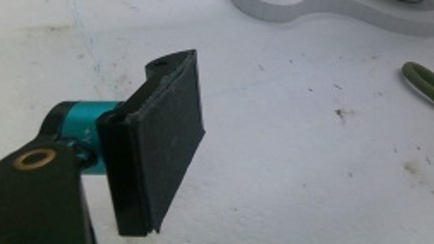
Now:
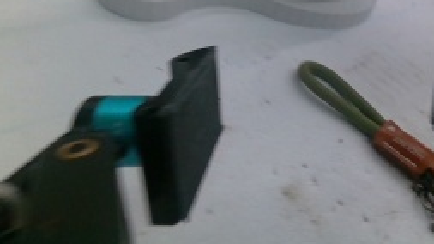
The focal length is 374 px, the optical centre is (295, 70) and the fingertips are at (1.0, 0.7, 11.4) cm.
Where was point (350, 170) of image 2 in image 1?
out of view
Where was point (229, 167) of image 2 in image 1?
[359, 143]
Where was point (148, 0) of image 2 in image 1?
[276, 4]
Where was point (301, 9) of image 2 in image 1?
[397, 17]
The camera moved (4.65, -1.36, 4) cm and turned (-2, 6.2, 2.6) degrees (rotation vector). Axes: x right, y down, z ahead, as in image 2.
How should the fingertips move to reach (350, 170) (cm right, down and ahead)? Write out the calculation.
Same point in image 1: out of view, so can't triangulate
Depth by eye ~ 20.0 cm
Right of the camera = (x - centre x) * depth / focal length = (350 - 295) * 20.0 / 374 = 2.9 cm
Down from the camera = (y - centre y) * depth / focal length = (170 - 70) * 20.0 / 374 = 5.3 cm
From the fingertips = (right, down, depth) - fingertips = (2.9, 5.3, 20.0) - (1.0, 0.7, 11.4) = (1.9, 4.6, 8.6) cm
Between the fingers? no
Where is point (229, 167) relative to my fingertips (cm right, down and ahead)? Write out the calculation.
Same point in image 1: (359, 143)
Lens distortion: small
With the camera's turn undone = (359, 143) rotated by (2, -6.2, -2.6) degrees = (321, 127)
Parallax in x = 321 - 229 = 92 px
Pixels from centre = 321 - 295 = 26 px
Depth = (focal length * move right - pixels from centre * move ahead) / parallax = (374 * 4.65 - 26 * 4) / 92 = (1739.1 - 104) / 92 = 1635.1 / 92 = 17.8 cm
Right of the camera = (x - centre x) * depth / focal length = (229 - 295) * 17.8 / 374 = -3.1 cm
Down from the camera = (y - centre y) * depth / focal length = (167 - 70) * 17.8 / 374 = 4.6 cm
From the fingertips = (right, down, depth) - fingertips = (-3.1, 4.6, 17.8) - (1.0, 0.7, 11.4) = (-4.1, 3.9, 6.4) cm
Between the fingers? no
